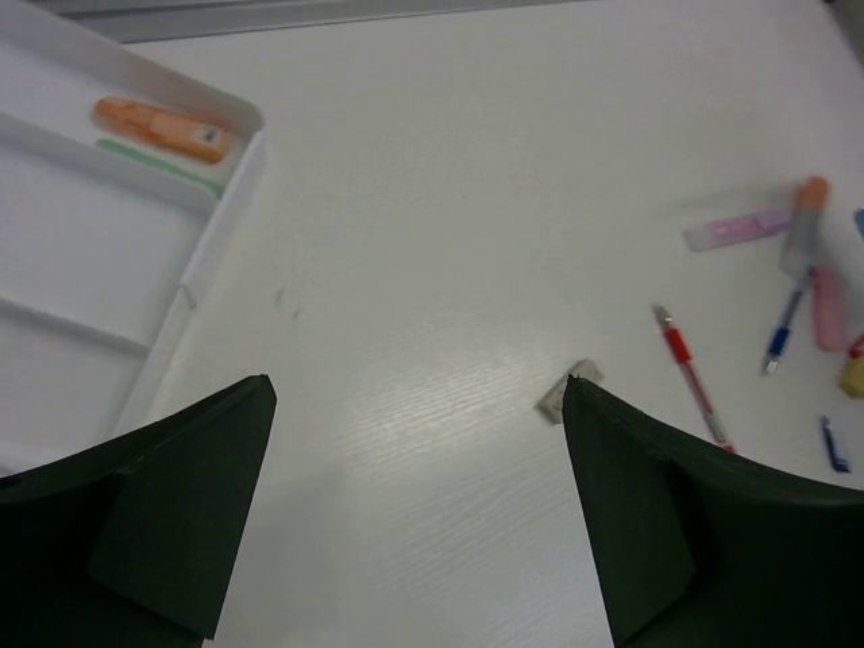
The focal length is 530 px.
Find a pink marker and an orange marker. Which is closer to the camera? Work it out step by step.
Pink marker: pixel (766, 223), depth ≈ 49.7 cm
Orange marker: pixel (181, 134), depth ≈ 35.9 cm
Depths: 35.9 < 49.7
Answer: orange marker
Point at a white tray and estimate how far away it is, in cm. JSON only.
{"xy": [112, 242], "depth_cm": 33.6}
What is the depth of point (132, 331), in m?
0.325
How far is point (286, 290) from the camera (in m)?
0.365
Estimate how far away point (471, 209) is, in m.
0.425
